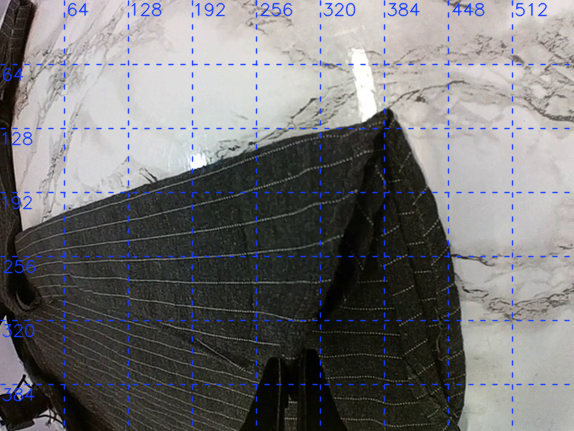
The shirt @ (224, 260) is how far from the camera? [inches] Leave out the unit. 5.7
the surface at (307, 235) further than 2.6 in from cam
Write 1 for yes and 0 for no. 1
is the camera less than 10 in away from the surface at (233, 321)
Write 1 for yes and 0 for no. 1
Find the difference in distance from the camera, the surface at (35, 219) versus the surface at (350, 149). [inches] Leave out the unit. 6.1
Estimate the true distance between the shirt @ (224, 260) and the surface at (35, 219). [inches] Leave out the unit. 10.4
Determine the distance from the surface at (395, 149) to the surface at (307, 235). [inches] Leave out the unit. 1.8
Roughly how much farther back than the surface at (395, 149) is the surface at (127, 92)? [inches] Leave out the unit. 2.2
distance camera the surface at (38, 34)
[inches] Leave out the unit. 8.3
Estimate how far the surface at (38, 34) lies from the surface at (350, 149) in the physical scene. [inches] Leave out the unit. 13.0
